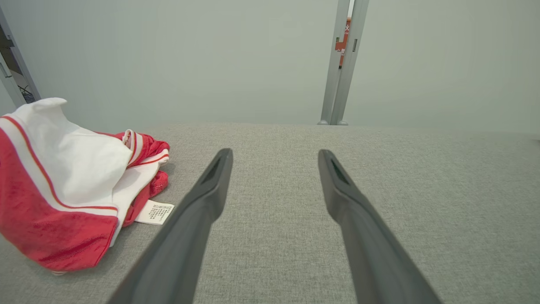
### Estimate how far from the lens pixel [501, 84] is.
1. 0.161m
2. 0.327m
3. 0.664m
3

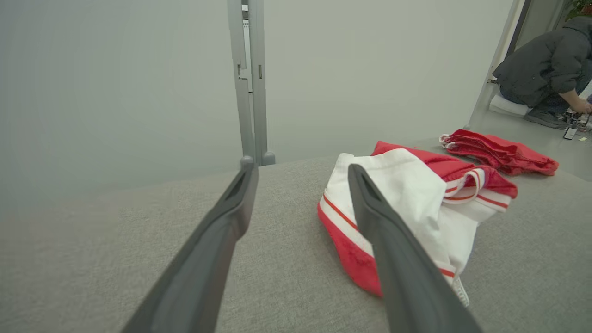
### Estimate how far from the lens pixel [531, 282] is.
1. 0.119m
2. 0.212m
2

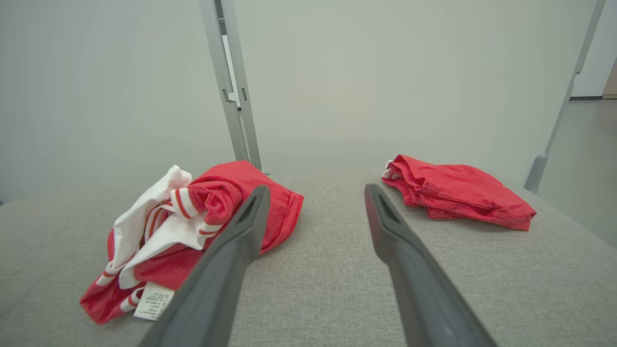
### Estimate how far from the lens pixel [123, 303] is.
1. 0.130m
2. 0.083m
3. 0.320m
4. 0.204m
4

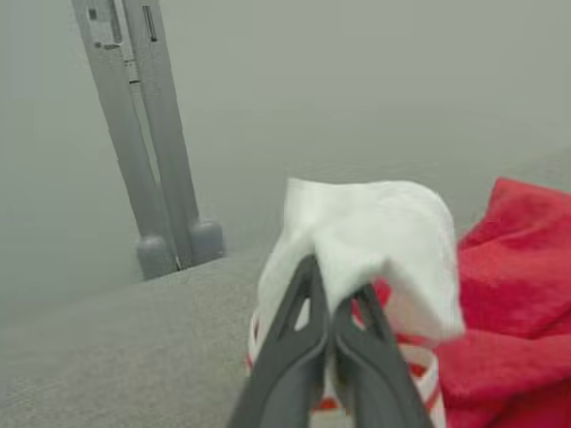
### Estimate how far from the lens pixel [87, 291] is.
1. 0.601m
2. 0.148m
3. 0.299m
1

